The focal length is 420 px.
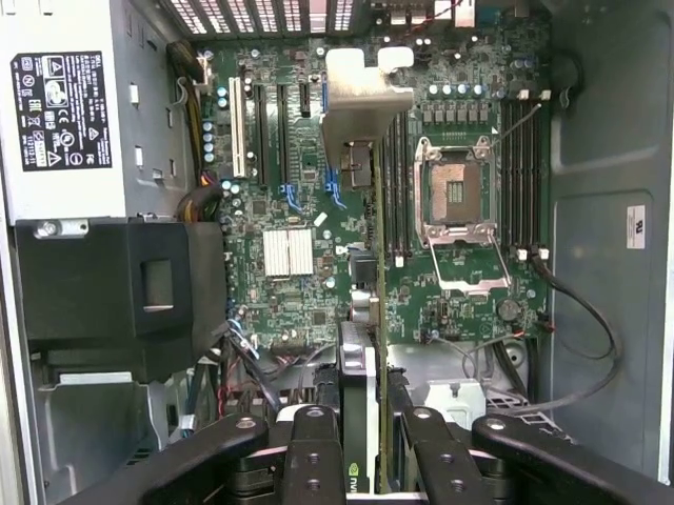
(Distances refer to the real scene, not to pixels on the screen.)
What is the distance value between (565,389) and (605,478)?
35.2 centimetres

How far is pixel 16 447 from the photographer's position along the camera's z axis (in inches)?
9.86

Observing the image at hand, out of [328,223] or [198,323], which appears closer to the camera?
[198,323]

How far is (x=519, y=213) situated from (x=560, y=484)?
345 mm

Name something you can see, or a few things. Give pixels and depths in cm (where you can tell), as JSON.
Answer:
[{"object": "motherboard", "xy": [285, 254], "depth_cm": 38.2}, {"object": "gpu", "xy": [358, 368], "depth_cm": 13.1}, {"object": "pale bracket", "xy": [363, 100]}]

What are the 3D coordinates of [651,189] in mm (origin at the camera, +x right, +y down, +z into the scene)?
(211, -45, 274)

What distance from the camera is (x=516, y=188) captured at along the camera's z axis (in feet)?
1.276

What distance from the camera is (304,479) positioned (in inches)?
2.95

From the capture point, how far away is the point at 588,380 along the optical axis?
34.2cm

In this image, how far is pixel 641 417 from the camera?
11.19 inches

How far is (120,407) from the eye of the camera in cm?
35.4

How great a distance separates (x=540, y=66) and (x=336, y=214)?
0.770 feet

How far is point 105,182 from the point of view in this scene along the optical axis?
0.236 metres

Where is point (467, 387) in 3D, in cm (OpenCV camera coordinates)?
(10.3, 10.2, 32.4)

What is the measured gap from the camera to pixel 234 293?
1.278 feet

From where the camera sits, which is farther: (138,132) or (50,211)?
(138,132)

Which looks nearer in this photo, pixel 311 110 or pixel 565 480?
pixel 565 480

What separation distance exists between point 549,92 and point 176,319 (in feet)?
1.180
